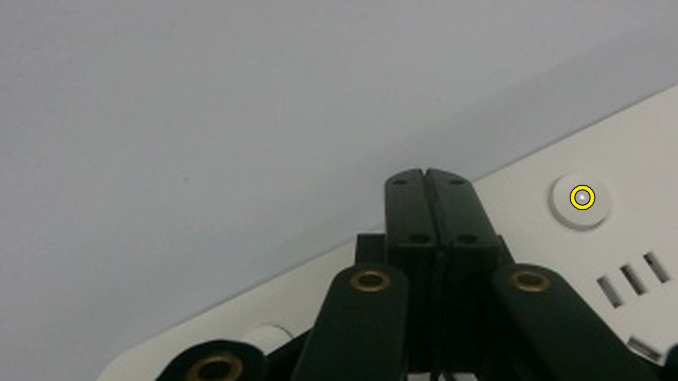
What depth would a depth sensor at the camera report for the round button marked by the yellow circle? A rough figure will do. Approx. 4 in
